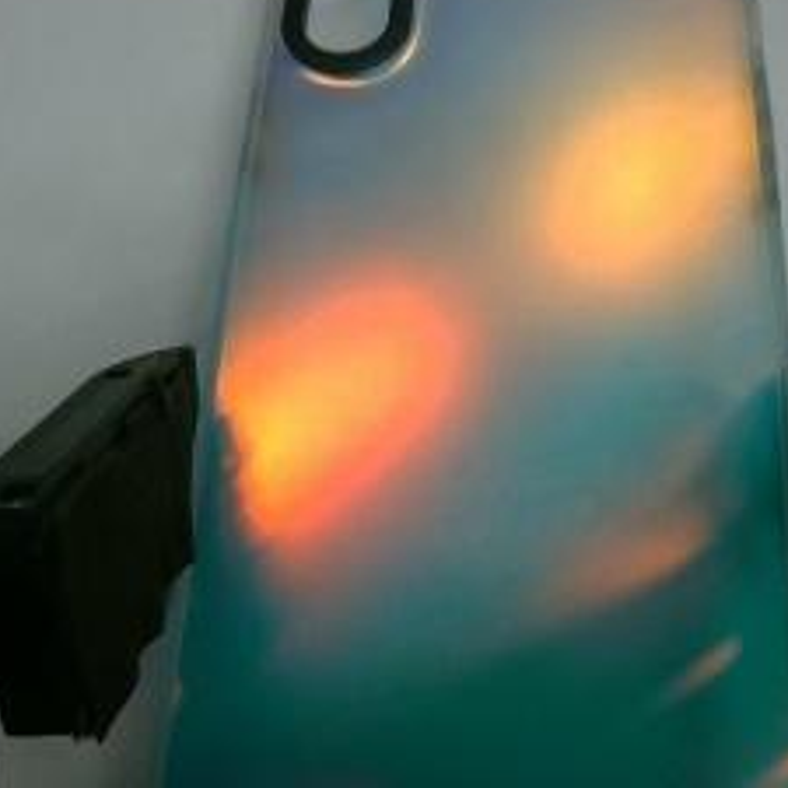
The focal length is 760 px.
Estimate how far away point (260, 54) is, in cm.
12.2
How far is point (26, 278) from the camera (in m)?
0.112
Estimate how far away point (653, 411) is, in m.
0.088
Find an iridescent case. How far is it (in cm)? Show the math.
Position in the image: (495, 597)
Opposite edges: (218, 367), (782, 367)
Span in the image = 782 - 218 = 564 px
True span ≈ 6.6 cm
Depth = focal length × true span / span in the image = 760 × 6.6 / 564 = 8.9 cm
